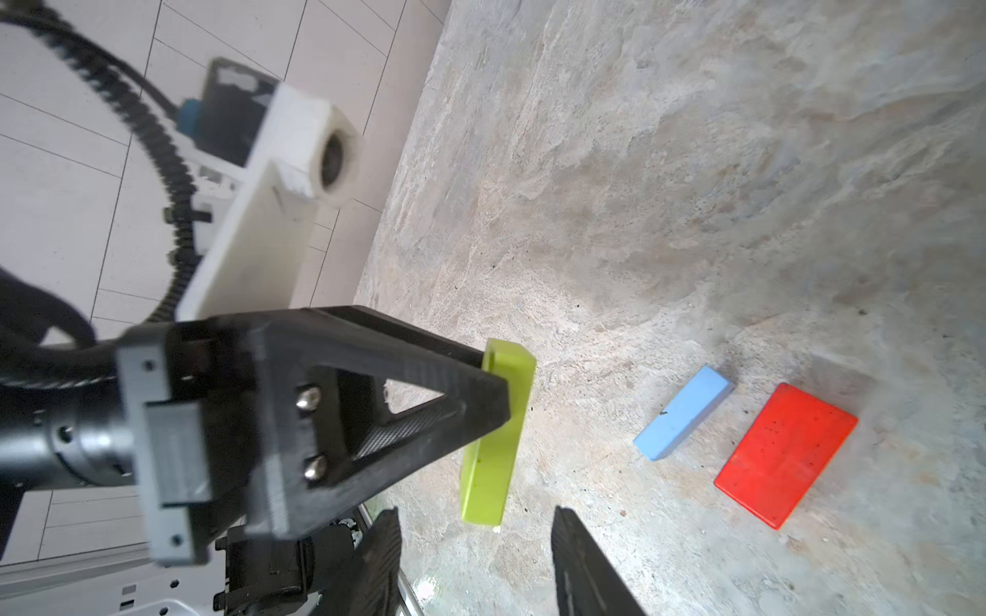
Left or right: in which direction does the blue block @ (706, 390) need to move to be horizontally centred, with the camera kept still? Left
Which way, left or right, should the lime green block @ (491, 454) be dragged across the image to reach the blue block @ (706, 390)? Right
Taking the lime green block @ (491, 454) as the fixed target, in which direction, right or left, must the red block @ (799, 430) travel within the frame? Left
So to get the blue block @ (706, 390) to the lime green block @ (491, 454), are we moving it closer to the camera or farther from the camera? Closer
